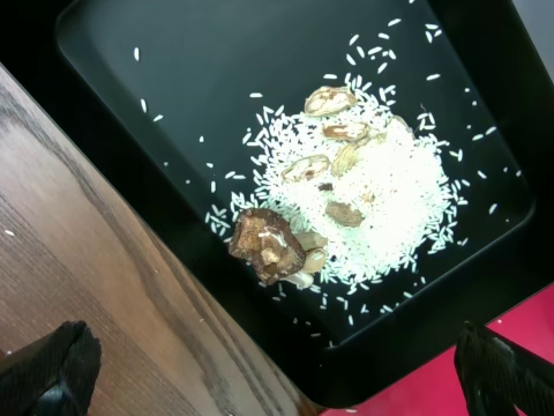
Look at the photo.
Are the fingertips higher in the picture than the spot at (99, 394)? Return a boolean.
True.

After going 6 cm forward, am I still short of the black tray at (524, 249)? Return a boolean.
True

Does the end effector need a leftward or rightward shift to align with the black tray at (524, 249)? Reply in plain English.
Pretty sure it's right.

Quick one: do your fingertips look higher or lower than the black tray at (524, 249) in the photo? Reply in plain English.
In the photo, the fingertips appear lower than the black tray at (524, 249).

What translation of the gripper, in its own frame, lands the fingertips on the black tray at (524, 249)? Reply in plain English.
It's 14.6 cm to the right, 4.5 cm down and 11.5 cm forward.

